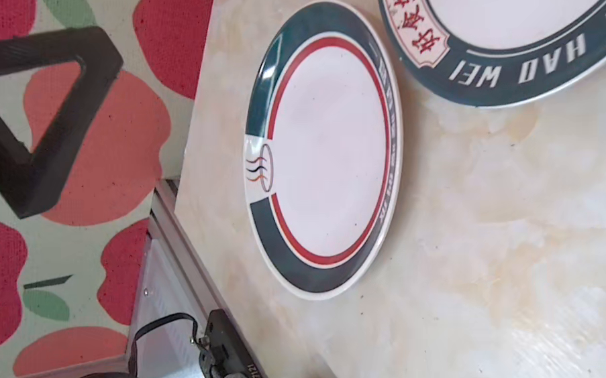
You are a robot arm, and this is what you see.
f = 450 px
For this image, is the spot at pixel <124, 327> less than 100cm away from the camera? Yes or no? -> Yes
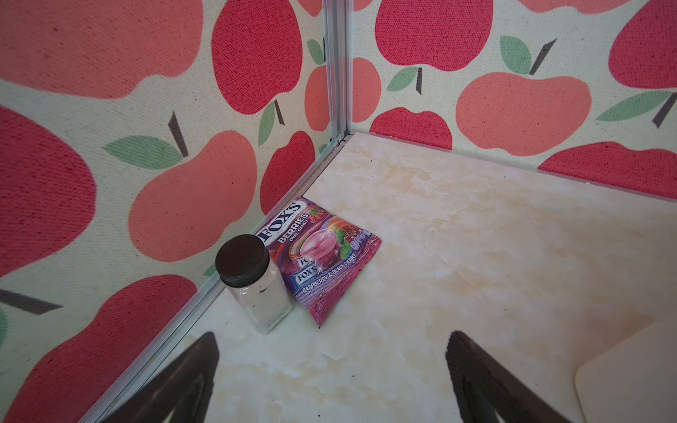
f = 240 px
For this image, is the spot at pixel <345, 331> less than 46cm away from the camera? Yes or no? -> Yes
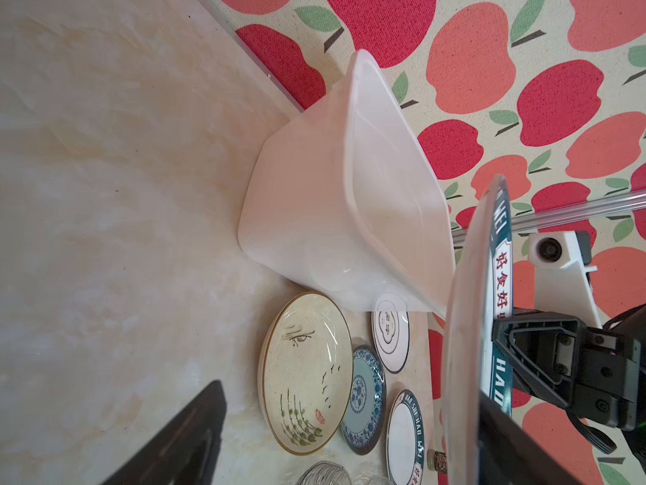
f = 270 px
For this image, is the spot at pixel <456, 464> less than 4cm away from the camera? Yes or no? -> No
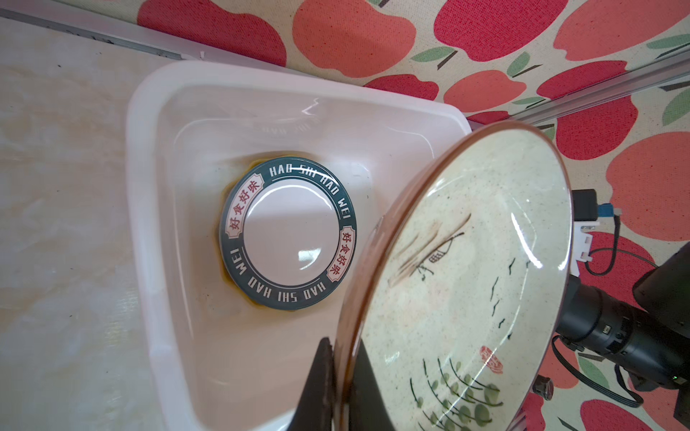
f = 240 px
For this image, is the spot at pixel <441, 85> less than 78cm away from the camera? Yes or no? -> Yes
